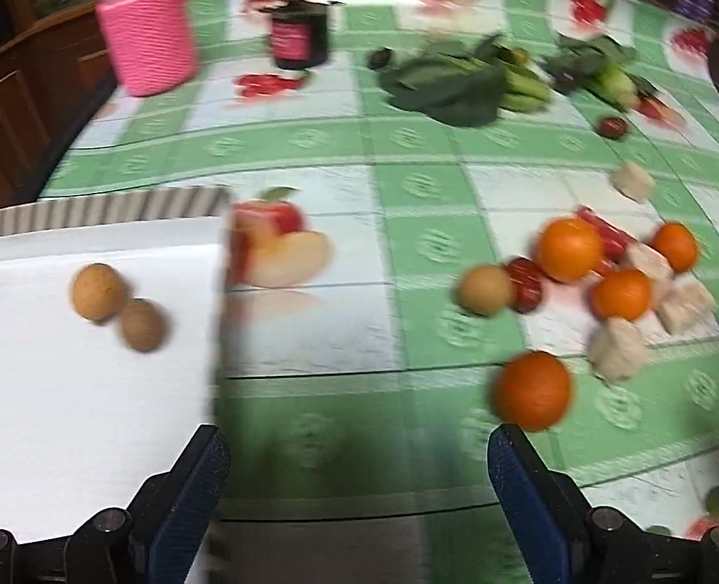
Order the spot at pixel x=246, y=129 and the spot at pixel x=169, y=412 by distance to the camera: which is closest? Format: JSON -> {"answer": "spot at pixel x=169, y=412"}
How far would I have to move to get from the spot at pixel x=254, y=317 to the spot at pixel x=500, y=55 in a straight line? Answer in centimeters. Format: JSON -> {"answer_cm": 30}
Of the spot at pixel x=316, y=275 and the spot at pixel x=93, y=75, which lies nearer to the camera? Format: JSON -> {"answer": "spot at pixel x=316, y=275"}
What's the camera depth reading for the spot at pixel x=88, y=81? Answer in centimeters. Format: JSON -> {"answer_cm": 100}
Between the spot at pixel x=500, y=55 and the spot at pixel x=254, y=317, which is further from where the shot was taken? Format: JSON -> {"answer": "spot at pixel x=500, y=55"}
What's the 3D distance the spot at pixel x=88, y=81 to the spot at pixel x=246, y=129? Answer in centimeters. Format: JSON -> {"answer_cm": 112}
Give the 3D distance separating the spot at pixel x=93, y=75 and the spot at pixel x=316, y=275. Answer in centimeters. Format: JSON -> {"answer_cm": 125}
